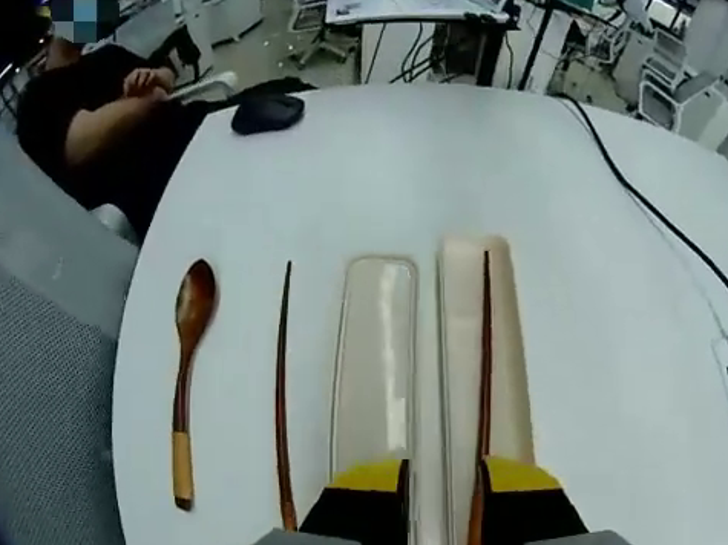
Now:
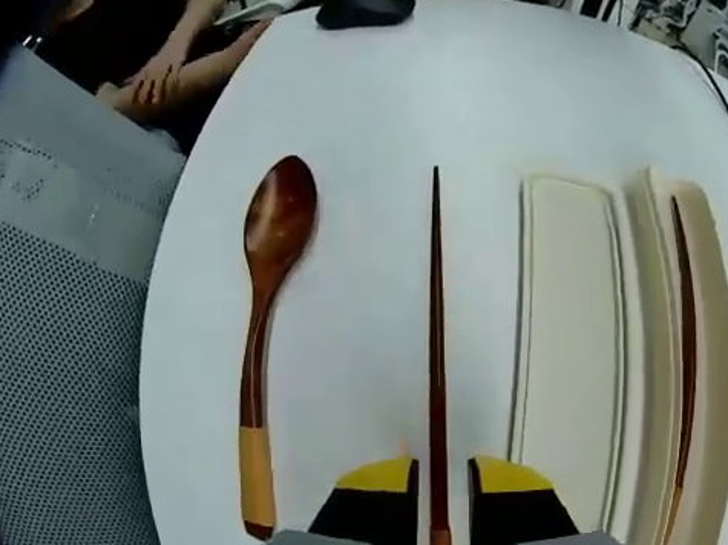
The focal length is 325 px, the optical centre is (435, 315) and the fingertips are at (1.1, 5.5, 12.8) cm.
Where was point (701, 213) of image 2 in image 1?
[504, 263]
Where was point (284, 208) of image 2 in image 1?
[196, 295]
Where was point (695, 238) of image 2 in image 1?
[496, 284]
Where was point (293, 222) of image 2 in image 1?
[201, 305]
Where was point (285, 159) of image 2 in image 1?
[197, 263]
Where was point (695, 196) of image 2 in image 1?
[501, 249]
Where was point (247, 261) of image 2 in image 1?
[177, 328]
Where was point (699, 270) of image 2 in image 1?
[498, 311]
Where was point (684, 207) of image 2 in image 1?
[493, 259]
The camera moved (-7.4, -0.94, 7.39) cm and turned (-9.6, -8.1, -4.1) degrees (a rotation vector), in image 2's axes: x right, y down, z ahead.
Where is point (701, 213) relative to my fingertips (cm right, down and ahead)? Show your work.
Same point in image 1: (504, 263)
Lens distortion: too large to triangulate
Depth by eye ≈ 13.9 cm
Right of the camera ≈ 16.0 cm
Down from the camera ≈ -6.2 cm
Offset = (right, down, depth) - fingertips = (16.0, -6.2, 13.9) - (1.1, 5.5, 12.8) = (14.9, -11.7, 1.1) cm
Would the fingertips close on that exact spot? no
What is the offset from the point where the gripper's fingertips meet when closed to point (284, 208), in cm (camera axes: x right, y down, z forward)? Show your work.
Same point in image 1: (196, 295)
Lens distortion: too large to triangulate
Depth by eye ≈ 13.4 cm
Right of the camera ≈ -7.0 cm
Down from the camera ≈ -5.0 cm
Offset = (right, down, depth) - fingertips = (-7.0, -5.0, 13.4) - (1.1, 5.5, 12.8) = (-8.1, -10.5, 0.6) cm
Would the fingertips close on that exact spot? no
